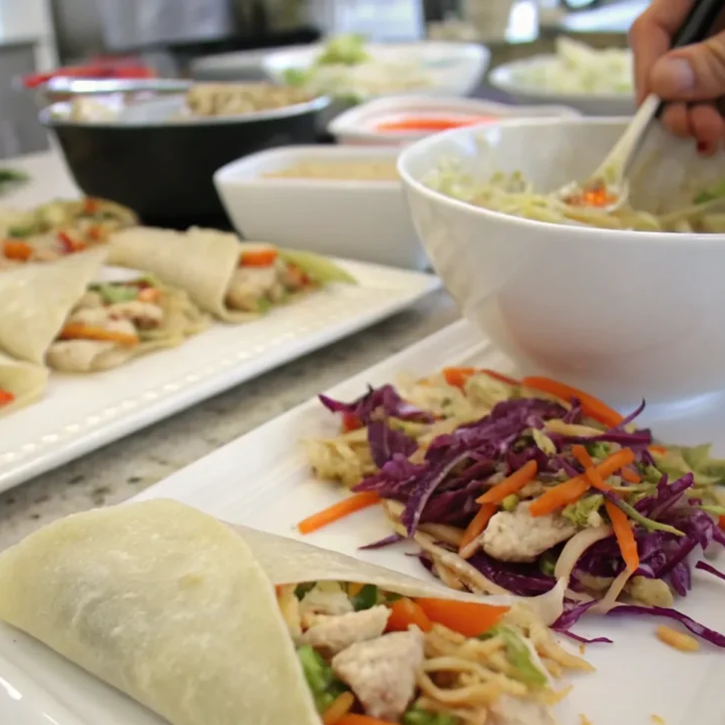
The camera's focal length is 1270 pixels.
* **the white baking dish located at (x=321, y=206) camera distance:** 29.2 in.
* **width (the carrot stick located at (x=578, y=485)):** 0.3 in.
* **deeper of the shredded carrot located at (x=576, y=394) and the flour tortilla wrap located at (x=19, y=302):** The flour tortilla wrap.
